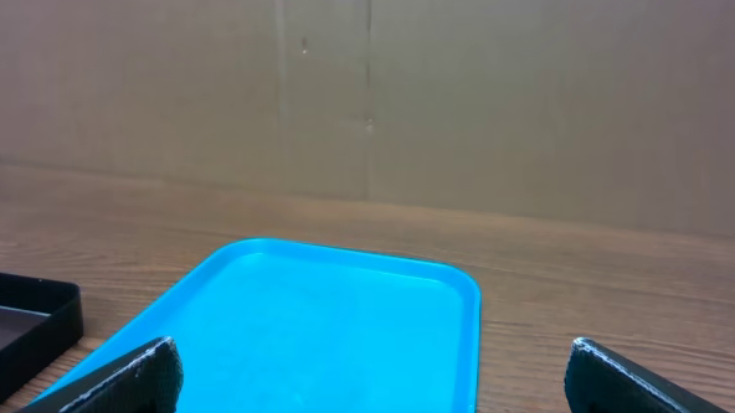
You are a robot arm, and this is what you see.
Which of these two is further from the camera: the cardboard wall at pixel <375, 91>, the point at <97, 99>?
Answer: the point at <97, 99>
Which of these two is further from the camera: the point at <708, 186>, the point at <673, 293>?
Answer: the point at <708, 186>
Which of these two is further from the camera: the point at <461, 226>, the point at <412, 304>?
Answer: the point at <461, 226>
